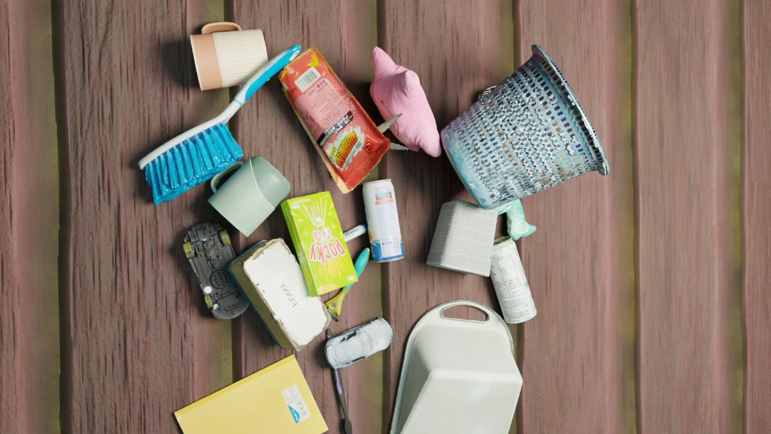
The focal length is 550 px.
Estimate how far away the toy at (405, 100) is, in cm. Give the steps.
Edges: (374, 47), (417, 151)
True span parallel to the image plane ≈ 18.1 cm
Apparent span = sqrt((417 - 374)^2 + (151 - 47)^2) = 113 px
Distance from the camera = focal length * true span / apparent span = 550 * 18.1 / 113 = 88.1 cm
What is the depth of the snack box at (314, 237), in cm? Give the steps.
Edges: (304, 195), (336, 290)
True span parallel to the image plane ≈ 15.9 cm
Apparent span = sqrt((336 - 304)^2 + (290 - 195)^2) = 100 px
Distance from the camera = focal length * true span / apparent span = 550 * 15.9 / 100 = 87.5 cm
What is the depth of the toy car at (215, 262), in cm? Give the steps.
Edges: (200, 222), (232, 319)
True span parallel to the image plane ≈ 16.0 cm
Apparent span = sqrt((232 - 200)^2 + (319 - 222)^2) = 102 px
Distance from the camera = focal length * true span / apparent span = 550 * 16.0 / 102 = 86.3 cm
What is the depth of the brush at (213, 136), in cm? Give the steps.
Edges: (140, 169), (301, 47)
True span parallel to the image plane ≈ 30.5 cm
Apparent span = sqrt((301 - 140)^2 + (169 - 47)^2) = 202 px
Distance from the camera = focal length * true span / apparent span = 550 * 30.5 / 202 = 83.0 cm
